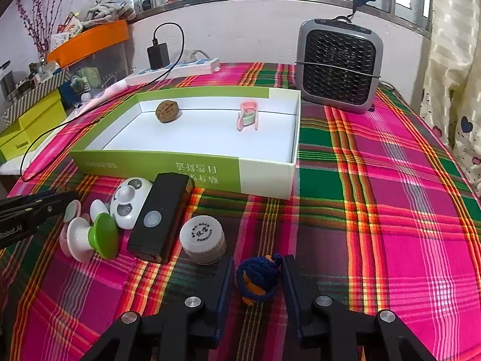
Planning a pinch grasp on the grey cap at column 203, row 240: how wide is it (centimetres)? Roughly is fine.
Around 3 centimetres, I'd say.

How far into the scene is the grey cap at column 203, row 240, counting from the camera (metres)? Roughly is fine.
The grey cap at column 203, row 240 sits about 0.12 metres away.

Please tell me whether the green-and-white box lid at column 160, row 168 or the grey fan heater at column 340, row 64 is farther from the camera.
The grey fan heater, it's more distant.

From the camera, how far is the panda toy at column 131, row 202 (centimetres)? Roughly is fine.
Roughly 14 centimetres from the viewpoint.

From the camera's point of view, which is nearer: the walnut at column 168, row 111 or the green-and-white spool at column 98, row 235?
The green-and-white spool is in front.

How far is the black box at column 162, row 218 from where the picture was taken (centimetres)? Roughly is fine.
The depth is 13 centimetres.

